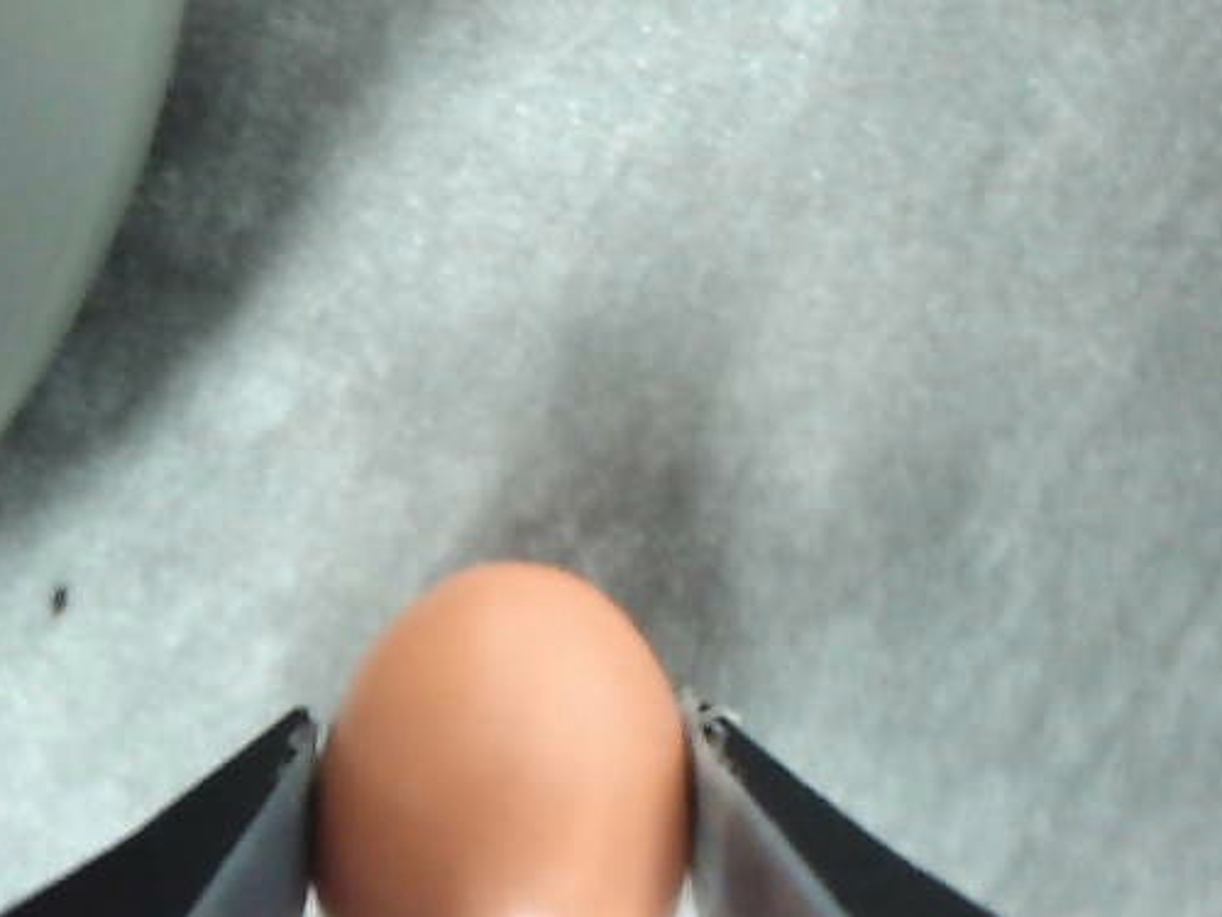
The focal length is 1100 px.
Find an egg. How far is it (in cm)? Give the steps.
Pixel: (504, 820)
Endpoints: (316, 821), (687, 821)
Size in the image = 687 - 316 = 371 px
Physical size ≈ 3.8 cm
Depth = focal length * physical size / size in the image = 1100 * 3.8 / 371 = 11.3 cm
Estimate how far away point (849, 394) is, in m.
0.137
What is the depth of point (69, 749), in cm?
15.1
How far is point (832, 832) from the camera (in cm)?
10.1
